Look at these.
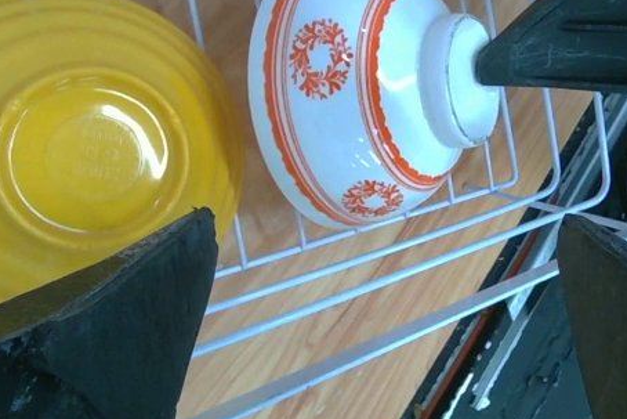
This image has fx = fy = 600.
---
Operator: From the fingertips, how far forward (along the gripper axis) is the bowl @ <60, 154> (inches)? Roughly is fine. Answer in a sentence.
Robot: It's 1 inch.
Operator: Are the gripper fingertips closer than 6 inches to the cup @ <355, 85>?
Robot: yes
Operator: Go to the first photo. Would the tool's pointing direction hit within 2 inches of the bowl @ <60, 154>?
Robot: no
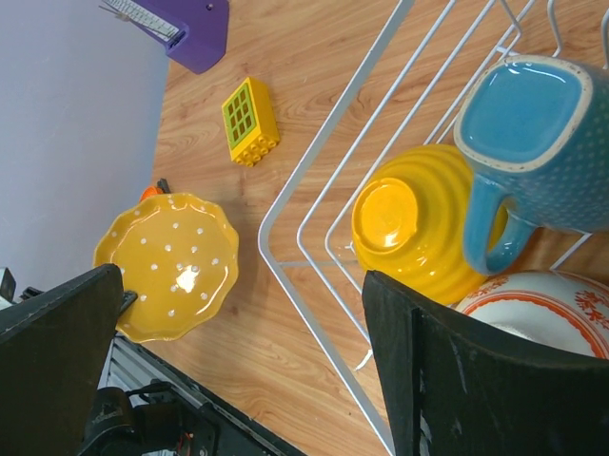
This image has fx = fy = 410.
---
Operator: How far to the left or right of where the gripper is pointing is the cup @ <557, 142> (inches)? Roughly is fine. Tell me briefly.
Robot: Probably 5 inches right.
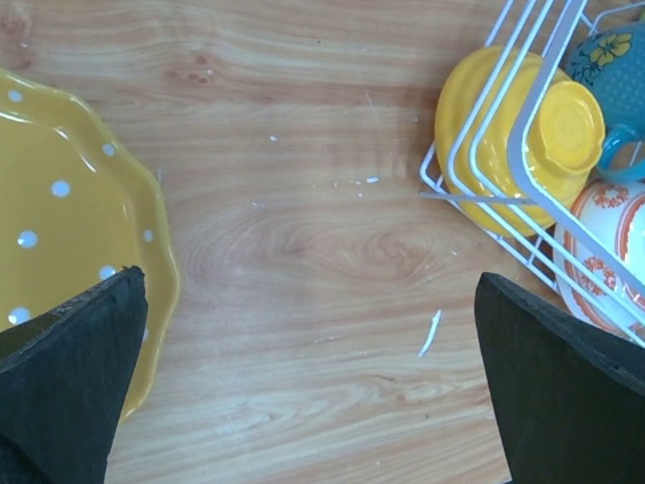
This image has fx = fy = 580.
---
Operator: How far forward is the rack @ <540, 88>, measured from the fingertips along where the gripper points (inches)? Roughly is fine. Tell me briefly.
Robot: Around 5 inches forward.
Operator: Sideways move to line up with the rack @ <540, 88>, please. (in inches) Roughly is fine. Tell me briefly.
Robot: Roughly 4 inches right.
